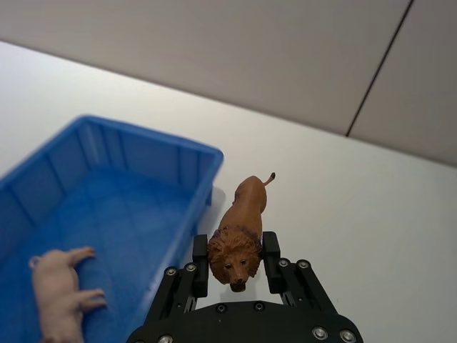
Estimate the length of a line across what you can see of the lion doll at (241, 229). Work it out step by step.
Physical size ≈ 2.6 cm
Endpoints: (218, 226), (262, 233)
Size in the image = sqrt((262 - 218)^2 + (233 - 226)^2) = 45 px
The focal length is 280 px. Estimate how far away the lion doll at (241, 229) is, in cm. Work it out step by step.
Distance from the camera = focal length * physical size / size in the image = 280 * 2.6 / 45 = 16.2 cm
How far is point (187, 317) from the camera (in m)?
0.110
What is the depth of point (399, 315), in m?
0.270
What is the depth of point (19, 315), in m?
0.235
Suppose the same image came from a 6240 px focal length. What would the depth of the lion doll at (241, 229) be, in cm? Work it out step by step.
Distance from the camera = focal length * physical size / size in the image = 6240 * 2.6 / 45 = 360.5 cm
